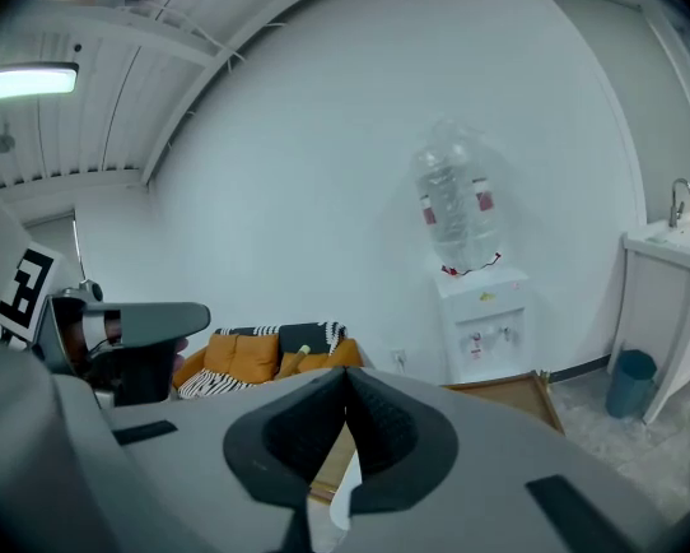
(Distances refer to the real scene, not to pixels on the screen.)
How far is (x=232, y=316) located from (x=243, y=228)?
88.1cm

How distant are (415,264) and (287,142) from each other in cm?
100.5

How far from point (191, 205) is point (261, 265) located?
1.107m

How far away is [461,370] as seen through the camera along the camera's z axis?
644mm

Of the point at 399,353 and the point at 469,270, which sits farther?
the point at 399,353

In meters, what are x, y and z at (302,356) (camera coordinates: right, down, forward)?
(-0.140, 0.263, 0.601)

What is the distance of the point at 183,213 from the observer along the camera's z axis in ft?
5.269

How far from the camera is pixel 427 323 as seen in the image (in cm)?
94.0

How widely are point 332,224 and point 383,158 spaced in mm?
419

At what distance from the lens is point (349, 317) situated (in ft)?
3.710

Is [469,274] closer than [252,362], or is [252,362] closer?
[469,274]

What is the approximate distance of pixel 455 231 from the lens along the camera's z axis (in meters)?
0.566

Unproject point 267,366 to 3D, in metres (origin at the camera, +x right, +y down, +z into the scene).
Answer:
(-0.531, 0.623, 1.209)

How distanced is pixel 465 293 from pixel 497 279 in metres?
0.121

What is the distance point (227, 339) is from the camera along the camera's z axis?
5.242 ft

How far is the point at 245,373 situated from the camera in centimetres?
123.7

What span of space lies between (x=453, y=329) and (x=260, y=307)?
1.343m

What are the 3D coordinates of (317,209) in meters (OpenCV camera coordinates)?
(-0.150, -0.367, 1.012)

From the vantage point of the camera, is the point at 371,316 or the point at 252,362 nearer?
the point at 371,316

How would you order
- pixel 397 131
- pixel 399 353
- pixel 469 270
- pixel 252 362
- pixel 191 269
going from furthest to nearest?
pixel 191 269 > pixel 252 362 > pixel 399 353 > pixel 397 131 > pixel 469 270

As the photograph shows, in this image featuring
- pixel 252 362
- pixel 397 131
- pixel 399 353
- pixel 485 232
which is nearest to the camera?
pixel 485 232

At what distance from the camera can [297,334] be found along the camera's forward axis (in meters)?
1.274

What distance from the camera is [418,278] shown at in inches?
35.29
